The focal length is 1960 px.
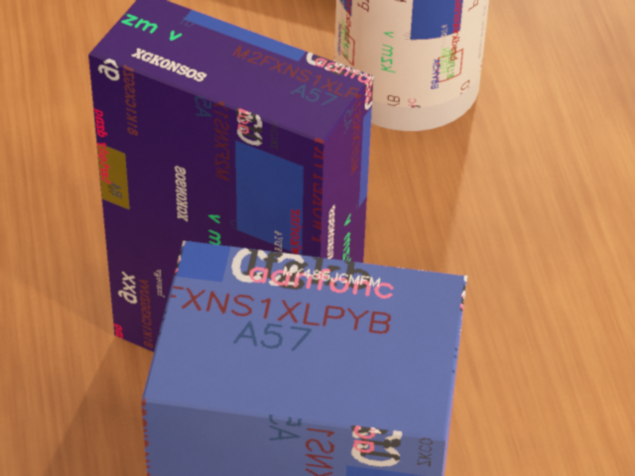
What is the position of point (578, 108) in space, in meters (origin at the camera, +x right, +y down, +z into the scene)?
(0.121, -0.060, 0.911)

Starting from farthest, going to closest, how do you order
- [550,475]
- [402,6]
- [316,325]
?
[402,6] > [550,475] > [316,325]

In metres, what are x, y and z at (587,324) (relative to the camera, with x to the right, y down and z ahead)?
(0.114, 0.036, 0.824)

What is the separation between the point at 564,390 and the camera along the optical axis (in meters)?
0.801

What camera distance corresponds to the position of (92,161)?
883 millimetres

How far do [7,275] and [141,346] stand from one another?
0.234 feet

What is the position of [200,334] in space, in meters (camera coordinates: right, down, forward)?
(-0.035, 0.029, 0.595)

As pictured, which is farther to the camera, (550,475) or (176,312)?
(550,475)

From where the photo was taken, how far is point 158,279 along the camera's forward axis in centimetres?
77.1

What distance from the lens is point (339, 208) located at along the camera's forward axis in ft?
2.337

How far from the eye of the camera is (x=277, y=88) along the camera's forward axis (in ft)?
2.249

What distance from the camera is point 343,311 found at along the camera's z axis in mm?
602

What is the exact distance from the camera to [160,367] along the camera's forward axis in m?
0.586

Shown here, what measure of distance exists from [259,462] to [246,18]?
1.302 feet

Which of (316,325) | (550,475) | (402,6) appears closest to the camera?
(316,325)

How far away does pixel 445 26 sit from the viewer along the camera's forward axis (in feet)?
2.804

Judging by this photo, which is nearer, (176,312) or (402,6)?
(176,312)

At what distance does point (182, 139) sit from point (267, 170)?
0.035 m

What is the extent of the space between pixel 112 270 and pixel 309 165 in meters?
0.134

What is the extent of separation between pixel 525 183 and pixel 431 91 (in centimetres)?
5.9

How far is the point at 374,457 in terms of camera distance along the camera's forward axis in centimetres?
58.2

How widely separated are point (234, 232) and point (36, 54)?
24.2cm

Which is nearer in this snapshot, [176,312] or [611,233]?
[176,312]
